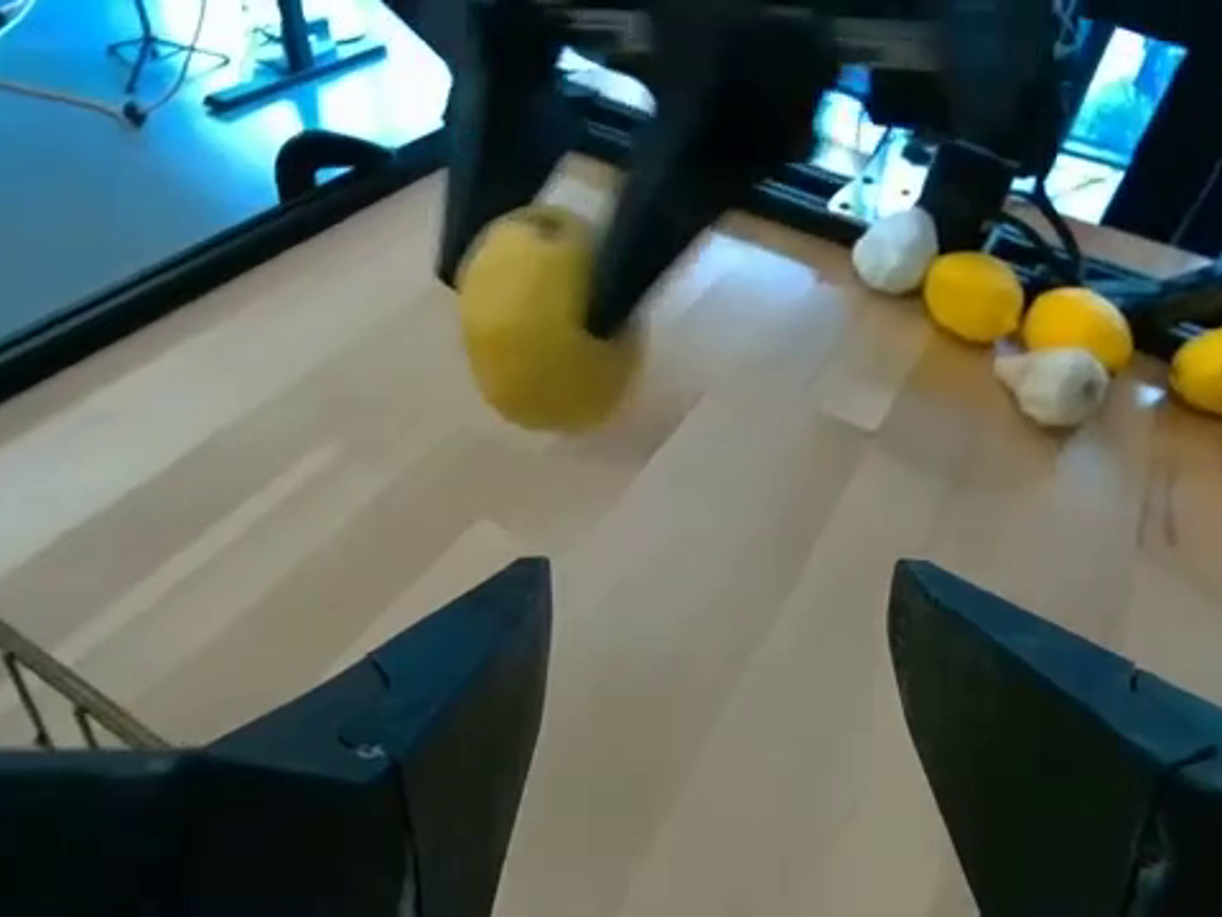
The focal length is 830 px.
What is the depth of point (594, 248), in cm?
20.8
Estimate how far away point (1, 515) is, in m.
0.361
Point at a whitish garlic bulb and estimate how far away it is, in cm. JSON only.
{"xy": [1055, 380], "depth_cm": 45.4}
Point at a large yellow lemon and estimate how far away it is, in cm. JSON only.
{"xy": [553, 373], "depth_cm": 21.4}
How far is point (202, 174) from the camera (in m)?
2.235
